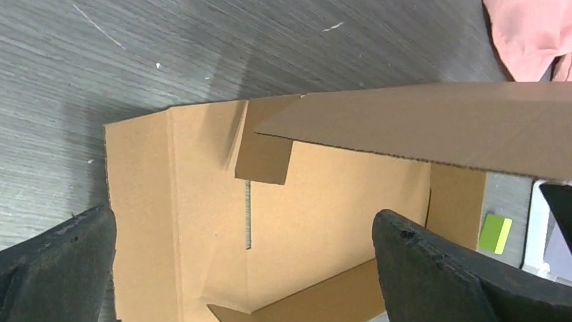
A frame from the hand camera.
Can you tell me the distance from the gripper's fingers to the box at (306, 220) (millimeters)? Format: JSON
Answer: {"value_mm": 239}
